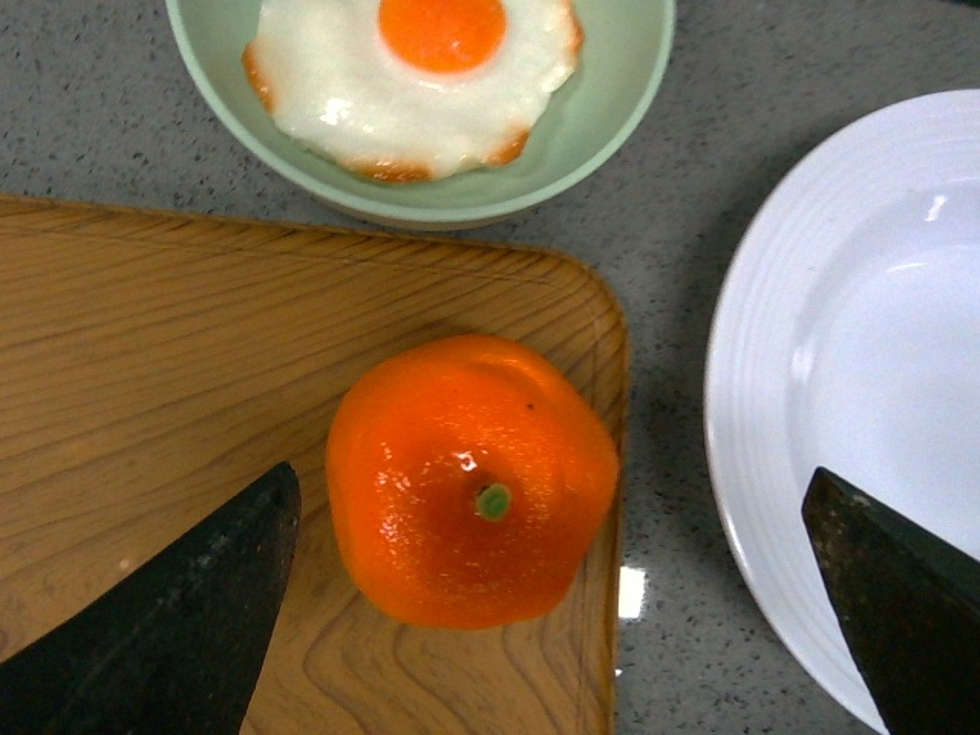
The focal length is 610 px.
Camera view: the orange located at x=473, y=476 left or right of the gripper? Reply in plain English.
The orange located at x=473, y=476 is positioned to the gripper's left.
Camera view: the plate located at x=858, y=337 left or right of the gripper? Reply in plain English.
The plate located at x=858, y=337 is positioned to the gripper's right.
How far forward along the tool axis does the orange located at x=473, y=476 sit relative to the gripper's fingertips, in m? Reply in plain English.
Counting only the direction the gripper points, the orange located at x=473, y=476 is ahead of the jaw tips by 0.025 meters.
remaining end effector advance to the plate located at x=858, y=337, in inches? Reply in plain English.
Along the tool axis, the plate located at x=858, y=337 sits beyond the tool tip by 4.7 inches.
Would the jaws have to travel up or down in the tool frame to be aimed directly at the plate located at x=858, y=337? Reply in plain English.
In the tool frame, pointing straight at the plate located at x=858, y=337 requires the gripper to move down.
